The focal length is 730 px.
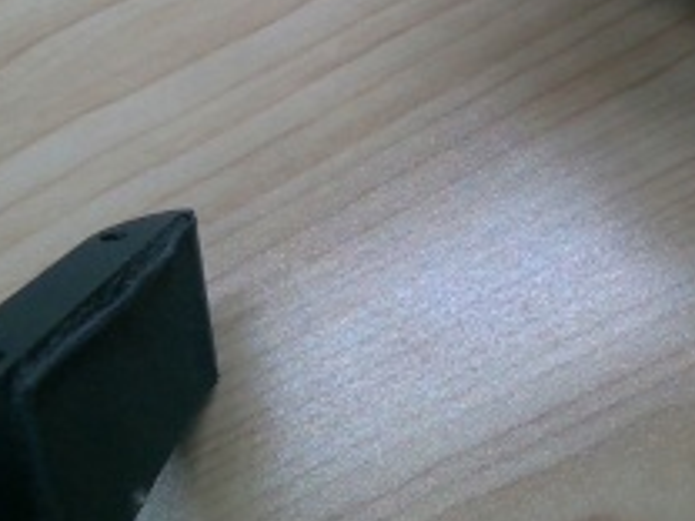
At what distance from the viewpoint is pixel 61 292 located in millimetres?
76

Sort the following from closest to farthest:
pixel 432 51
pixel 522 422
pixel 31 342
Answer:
pixel 31 342, pixel 522 422, pixel 432 51

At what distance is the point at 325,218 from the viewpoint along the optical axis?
0.378 feet

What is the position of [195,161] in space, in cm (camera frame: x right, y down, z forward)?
(-2.4, -1.6, 12.2)

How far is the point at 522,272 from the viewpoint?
0.107 meters

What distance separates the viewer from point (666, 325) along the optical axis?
0.101m

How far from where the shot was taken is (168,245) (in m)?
0.086

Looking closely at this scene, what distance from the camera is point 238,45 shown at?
13.1 centimetres

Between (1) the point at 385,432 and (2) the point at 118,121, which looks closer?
(1) the point at 385,432

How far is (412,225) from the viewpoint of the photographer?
4.45 inches

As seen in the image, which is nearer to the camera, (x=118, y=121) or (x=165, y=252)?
(x=165, y=252)

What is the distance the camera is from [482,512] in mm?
96

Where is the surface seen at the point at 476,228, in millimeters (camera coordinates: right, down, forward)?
(20, -5, 111)

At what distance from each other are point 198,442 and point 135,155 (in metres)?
0.048

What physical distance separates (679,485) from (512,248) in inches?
1.64

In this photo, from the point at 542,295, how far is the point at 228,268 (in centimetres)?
4.7

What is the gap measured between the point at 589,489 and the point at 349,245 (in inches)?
1.97

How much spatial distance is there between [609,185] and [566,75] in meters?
0.022

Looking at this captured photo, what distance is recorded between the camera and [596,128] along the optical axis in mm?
115

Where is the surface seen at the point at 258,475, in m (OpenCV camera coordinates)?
(-0.012, 0.029, 0.102)

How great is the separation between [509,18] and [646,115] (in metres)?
0.030

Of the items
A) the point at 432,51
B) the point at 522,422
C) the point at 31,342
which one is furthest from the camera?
the point at 432,51
